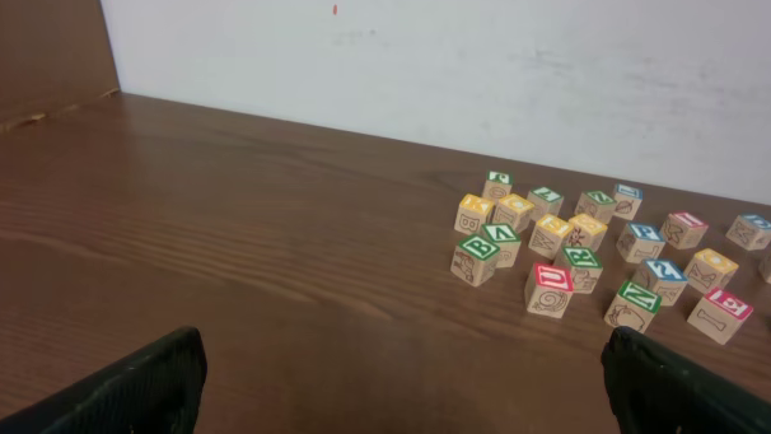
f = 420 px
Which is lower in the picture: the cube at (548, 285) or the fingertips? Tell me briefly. The fingertips are lower in the picture.
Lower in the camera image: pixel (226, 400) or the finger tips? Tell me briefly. In the camera image, pixel (226, 400) appears lower than the finger tips.
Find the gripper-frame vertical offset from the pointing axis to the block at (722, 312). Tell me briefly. Go 0.152 m down.
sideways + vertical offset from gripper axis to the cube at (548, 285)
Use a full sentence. Move the gripper 0.119 m to the right and 0.131 m down.
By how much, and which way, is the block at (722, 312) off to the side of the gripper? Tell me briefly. 0.261 m to the right or so.
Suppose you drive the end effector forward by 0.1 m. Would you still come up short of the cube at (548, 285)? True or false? true
